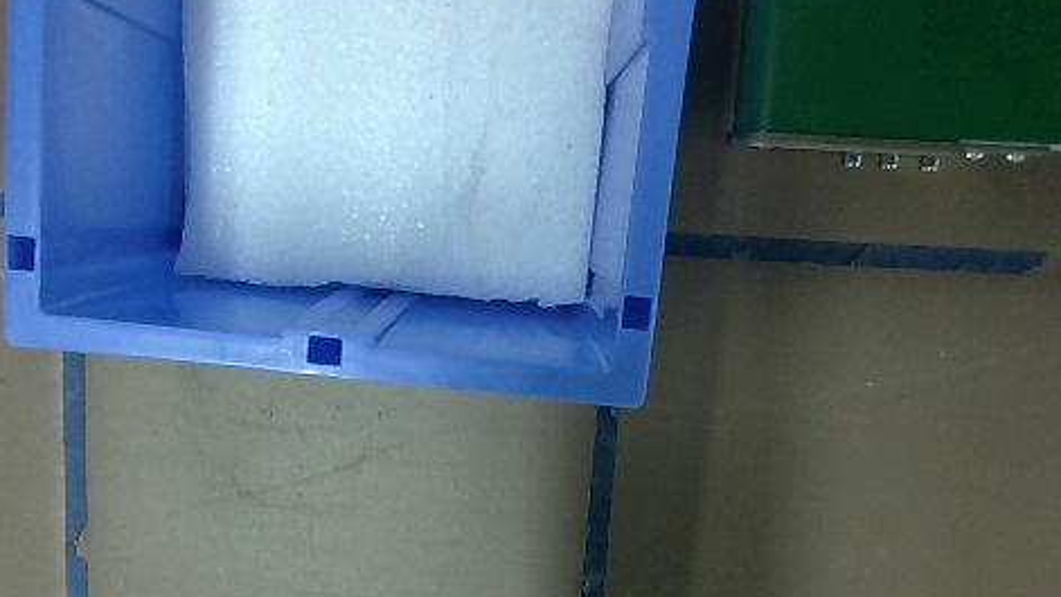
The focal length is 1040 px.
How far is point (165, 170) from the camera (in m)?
0.410
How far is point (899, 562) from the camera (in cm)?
47.7
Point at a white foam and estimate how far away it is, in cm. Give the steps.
Pixel: (399, 21)
Opposite edges: (184, 65), (603, 85)
Size in the image = sqrt((603 - 184)^2 + (85 - 65)^2) = 419 px
Physical size: about 16.3 cm
Depth = focal length * physical size / size in the image = 1040 * 16.3 / 419 = 40.5 cm
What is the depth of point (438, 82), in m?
0.406
